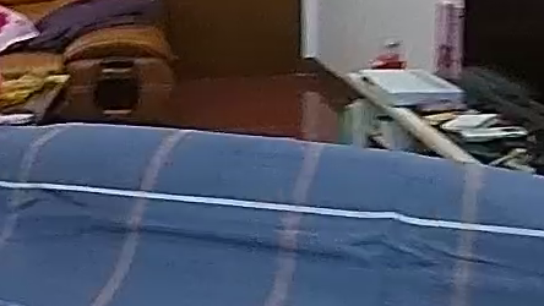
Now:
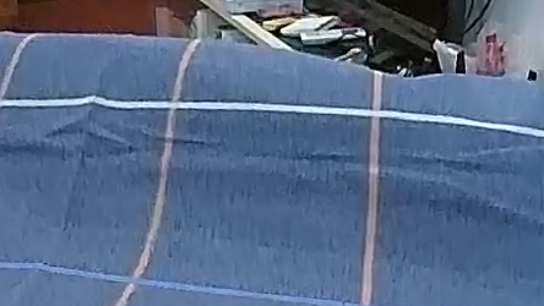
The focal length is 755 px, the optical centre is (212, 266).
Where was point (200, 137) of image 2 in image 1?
[489, 258]
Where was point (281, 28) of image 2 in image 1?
[442, 123]
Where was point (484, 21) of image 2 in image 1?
out of view
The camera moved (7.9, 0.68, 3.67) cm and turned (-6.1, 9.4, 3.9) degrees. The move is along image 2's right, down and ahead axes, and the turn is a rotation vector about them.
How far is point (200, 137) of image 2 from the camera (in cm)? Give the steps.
Match in image 1: (489, 258)
Lens distortion: too large to triangulate
Estimated depth ≈ 32.2 cm
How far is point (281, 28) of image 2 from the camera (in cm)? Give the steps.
Match in image 1: (442, 123)
Lens distortion: too large to triangulate
Estimated depth ≈ 184.1 cm
